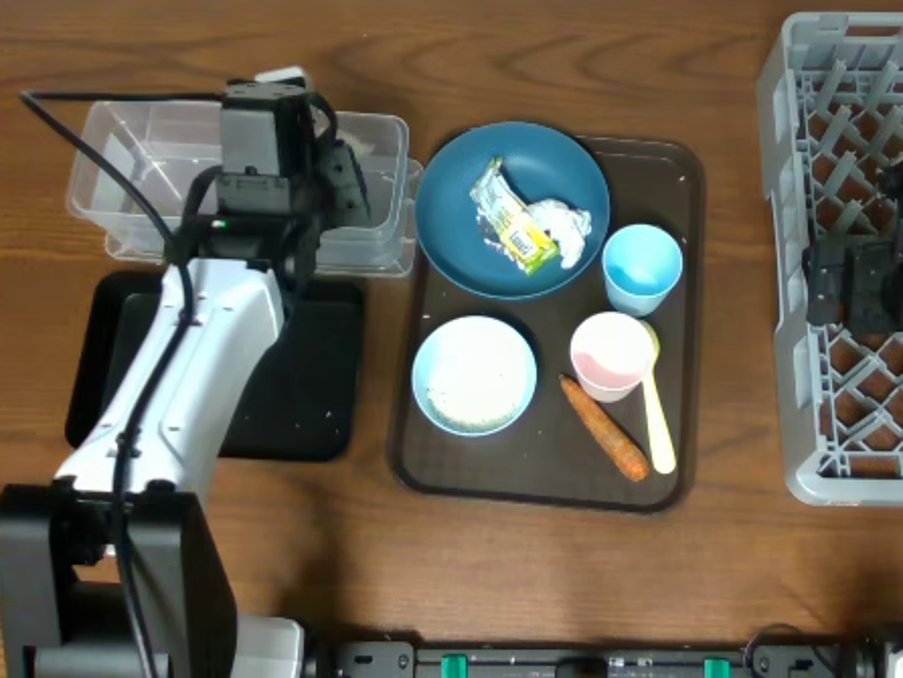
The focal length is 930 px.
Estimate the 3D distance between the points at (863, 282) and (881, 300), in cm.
2.0
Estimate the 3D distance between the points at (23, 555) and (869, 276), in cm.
55.7
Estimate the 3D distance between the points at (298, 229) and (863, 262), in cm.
39.9
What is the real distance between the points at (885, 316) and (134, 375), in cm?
51.1
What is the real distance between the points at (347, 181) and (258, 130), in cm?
14.4
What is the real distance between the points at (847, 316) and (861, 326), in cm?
1.3
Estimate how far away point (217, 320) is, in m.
0.53
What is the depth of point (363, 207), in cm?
76.0
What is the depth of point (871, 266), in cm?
66.7
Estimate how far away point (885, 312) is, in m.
0.68
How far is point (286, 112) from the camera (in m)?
0.63
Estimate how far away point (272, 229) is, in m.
0.59
